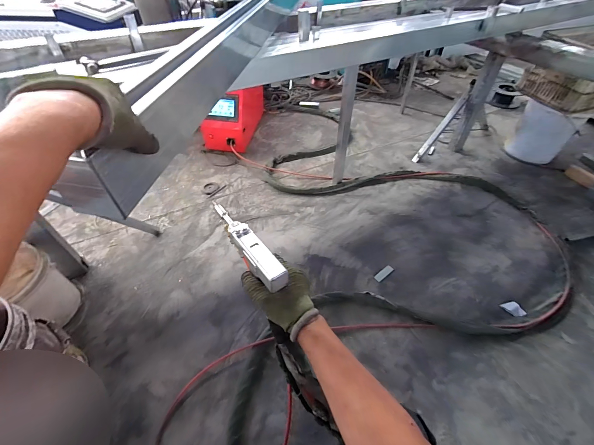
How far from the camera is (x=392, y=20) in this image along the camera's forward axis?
139.7 cm

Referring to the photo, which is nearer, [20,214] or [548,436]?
[20,214]

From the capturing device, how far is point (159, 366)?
0.951 meters

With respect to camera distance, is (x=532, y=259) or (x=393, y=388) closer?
(x=393, y=388)

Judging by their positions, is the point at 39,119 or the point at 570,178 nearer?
the point at 39,119

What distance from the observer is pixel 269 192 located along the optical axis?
5.026 ft

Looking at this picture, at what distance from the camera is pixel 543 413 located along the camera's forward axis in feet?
2.772

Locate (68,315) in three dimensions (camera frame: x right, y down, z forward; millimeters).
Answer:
(-849, 345, 1036)

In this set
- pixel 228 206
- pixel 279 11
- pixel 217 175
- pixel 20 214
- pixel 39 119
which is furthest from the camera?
pixel 217 175

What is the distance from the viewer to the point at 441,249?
4.056ft

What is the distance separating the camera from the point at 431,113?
2.152 metres

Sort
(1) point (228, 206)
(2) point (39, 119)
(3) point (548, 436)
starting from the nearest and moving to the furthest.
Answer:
(2) point (39, 119) < (3) point (548, 436) < (1) point (228, 206)

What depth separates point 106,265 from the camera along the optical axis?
121.8cm

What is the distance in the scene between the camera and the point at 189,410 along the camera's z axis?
0.861 m

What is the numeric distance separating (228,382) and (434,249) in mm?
980

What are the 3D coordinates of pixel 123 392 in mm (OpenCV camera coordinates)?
(-559, 548, 896)

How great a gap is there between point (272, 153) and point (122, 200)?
4.768 ft

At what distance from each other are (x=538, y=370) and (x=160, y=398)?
4.020ft

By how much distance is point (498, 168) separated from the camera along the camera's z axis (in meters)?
1.701

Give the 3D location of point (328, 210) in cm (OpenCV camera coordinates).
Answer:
(16.1, -6.2, 144.1)

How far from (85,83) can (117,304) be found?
42.12 inches

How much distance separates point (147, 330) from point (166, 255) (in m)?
0.338

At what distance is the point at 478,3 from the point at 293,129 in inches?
49.14
